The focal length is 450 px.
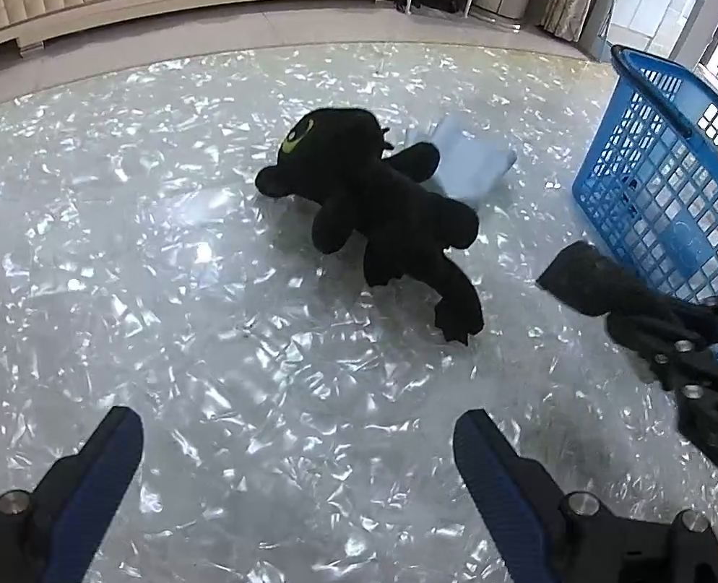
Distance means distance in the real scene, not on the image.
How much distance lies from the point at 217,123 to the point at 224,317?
0.544 ft

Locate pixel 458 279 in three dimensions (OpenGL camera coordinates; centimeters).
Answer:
(5.4, 0.7, -23.4)

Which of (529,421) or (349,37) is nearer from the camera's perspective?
(529,421)

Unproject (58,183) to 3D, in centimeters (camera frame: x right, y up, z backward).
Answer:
(-20.5, 7.6, -24.7)

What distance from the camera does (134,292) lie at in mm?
219

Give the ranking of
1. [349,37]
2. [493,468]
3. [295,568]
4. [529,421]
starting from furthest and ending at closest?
1. [349,37]
2. [529,421]
3. [295,568]
4. [493,468]

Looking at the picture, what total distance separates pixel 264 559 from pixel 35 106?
0.391m

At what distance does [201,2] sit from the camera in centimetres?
116.5

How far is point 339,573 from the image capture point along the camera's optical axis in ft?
0.554

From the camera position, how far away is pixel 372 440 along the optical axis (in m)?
0.204

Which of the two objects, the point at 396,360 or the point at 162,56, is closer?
the point at 396,360

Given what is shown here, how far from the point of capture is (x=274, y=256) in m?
0.249

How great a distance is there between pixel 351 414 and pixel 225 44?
4.131 ft

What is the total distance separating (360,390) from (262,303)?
0.069 m

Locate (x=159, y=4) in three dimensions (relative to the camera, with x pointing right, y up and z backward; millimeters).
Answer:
(-607, 939, -1100)

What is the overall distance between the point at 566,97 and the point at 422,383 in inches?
16.16

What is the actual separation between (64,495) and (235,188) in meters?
0.233

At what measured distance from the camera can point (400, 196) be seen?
0.230m

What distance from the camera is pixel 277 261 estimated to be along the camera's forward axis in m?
0.248

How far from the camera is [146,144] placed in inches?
11.00

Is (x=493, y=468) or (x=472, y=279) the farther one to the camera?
(x=472, y=279)

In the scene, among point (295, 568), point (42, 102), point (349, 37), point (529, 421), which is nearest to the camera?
point (295, 568)

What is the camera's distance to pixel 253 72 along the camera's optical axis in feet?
1.136
